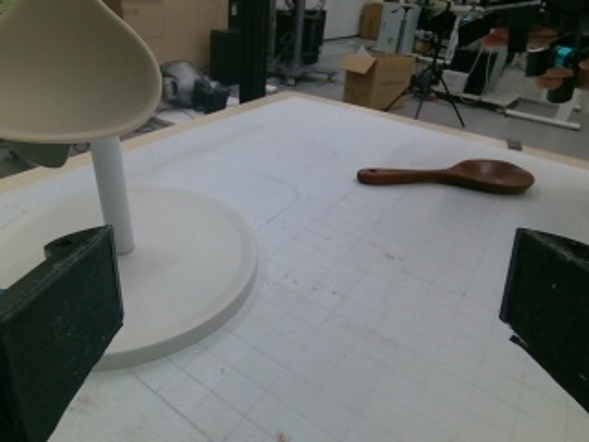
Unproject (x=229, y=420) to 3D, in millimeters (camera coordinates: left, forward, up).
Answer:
(34, 206, -104)

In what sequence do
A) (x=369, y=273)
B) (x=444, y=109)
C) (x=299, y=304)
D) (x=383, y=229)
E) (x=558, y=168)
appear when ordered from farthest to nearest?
(x=444, y=109) → (x=558, y=168) → (x=383, y=229) → (x=369, y=273) → (x=299, y=304)

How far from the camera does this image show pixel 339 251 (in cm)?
34.4

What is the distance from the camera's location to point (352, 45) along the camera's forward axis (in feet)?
17.778

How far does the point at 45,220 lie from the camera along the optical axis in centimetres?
32.0

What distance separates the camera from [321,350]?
9.88 inches

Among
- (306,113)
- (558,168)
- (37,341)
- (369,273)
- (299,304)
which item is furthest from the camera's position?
(306,113)

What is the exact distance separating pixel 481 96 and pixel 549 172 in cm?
322.4

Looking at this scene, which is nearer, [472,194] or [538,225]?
[538,225]

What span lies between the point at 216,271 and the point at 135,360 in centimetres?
8.5

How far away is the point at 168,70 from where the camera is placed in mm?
2488

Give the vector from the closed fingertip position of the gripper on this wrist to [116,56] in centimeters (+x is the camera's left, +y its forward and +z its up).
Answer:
(8.6, 6.8, 8.5)

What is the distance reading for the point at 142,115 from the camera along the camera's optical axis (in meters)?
0.177

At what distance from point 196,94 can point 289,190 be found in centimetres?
230.1

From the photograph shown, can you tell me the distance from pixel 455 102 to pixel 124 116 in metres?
3.683

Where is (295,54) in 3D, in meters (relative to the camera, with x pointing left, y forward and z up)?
(-0.004, 3.784, 1.579)

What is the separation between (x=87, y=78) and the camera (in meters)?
0.179

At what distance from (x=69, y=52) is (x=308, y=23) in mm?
4284

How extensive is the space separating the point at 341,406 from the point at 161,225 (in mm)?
203

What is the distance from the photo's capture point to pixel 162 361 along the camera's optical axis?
23.1cm

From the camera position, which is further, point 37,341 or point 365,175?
point 365,175

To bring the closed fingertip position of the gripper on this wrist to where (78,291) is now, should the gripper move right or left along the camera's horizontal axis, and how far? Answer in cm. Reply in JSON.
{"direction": "left", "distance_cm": 4.4}

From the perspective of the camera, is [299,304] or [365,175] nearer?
[299,304]

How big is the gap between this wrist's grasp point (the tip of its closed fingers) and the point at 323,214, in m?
0.283

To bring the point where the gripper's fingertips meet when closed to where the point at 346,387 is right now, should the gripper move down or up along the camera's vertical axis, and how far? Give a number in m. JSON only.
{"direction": "down", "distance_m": 0.088}

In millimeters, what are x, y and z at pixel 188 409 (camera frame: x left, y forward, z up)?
(56, 208, -100)

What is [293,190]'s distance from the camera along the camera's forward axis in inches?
17.06
